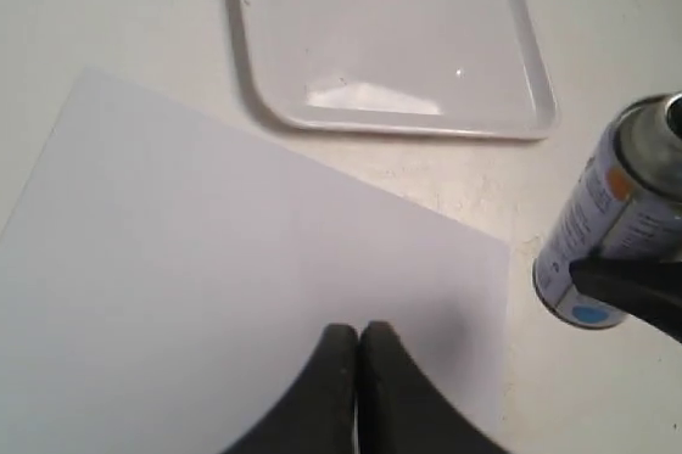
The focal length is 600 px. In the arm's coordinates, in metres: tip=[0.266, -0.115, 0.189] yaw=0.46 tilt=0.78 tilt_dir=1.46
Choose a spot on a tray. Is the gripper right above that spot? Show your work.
Tray: pixel (389, 106)
Spot straight below the gripper: (155, 397)
Offset right in the picture ≈ 0.145 m
Offset up in the picture ≈ 0.200 m
Picture right, in the arm's axes = (cos(yaw), sin(yaw)) = (cos(0.46), sin(0.46)) = (0.896, 0.444)
Picture up, in the arm's axes = (-sin(yaw), cos(yaw)) = (-0.444, 0.896)
Move = offset right * picture right + offset up * picture up = 0.145 * (0.896, 0.444) + 0.200 * (-0.444, 0.896) = (0.041, 0.244) m
Goal = tip + move = (0.266, -0.115) + (0.041, 0.244) = (0.307, 0.129) m
Length of the move = sqrt(0.041^2 + 0.244^2) = 0.247 m
Lined up (within 0.02 m)? 0.247 >= 0.02, so no
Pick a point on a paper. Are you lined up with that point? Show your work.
Paper: pixel (236, 282)
Spot straight below the gripper: (155, 397)
Offset right in the picture ≈ 0.038 m
Offset up in the picture ≈ 0.061 m
Picture right, in the arm's axes = (cos(yaw), sin(yaw)) = (cos(0.46), sin(0.46)) = (0.896, 0.444)
Picture up, in the arm's axes = (-sin(yaw), cos(yaw)) = (-0.444, 0.896)
Move = offset right * picture right + offset up * picture up = 0.038 * (0.896, 0.444) + 0.061 * (-0.444, 0.896) = (0.007, 0.072) m
Goal = tip + move = (0.266, -0.115) + (0.007, 0.072) = (0.273, -0.043) m
Length of the move = sqrt(0.007^2 + 0.072^2) = 0.072 m
Lined up (within 0.02 m)? 0.072 >= 0.02, so no
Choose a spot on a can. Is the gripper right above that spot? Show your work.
Can: pixel (626, 222)
Spot straight below the gripper: (155, 397)
Offset right in the picture ≈ 0.150 m
Offset up in the picture ≈ 0.069 m
Picture right, in the arm's axes = (cos(yaw), sin(yaw)) = (cos(0.46), sin(0.46)) = (0.896, 0.444)
Picture up, in the arm's axes = (-sin(yaw), cos(yaw)) = (-0.444, 0.896)
Move = offset right * picture right + offset up * picture up = 0.150 * (0.896, 0.444) + 0.069 * (-0.444, 0.896) = (0.104, 0.128) m
Goal = tip + move = (0.266, -0.115) + (0.104, 0.128) = (0.370, 0.013) m
Length of the move = sqrt(0.104^2 + 0.128^2) = 0.165 m
Lined up (within 0.02 m)? 0.165 >= 0.02, so no
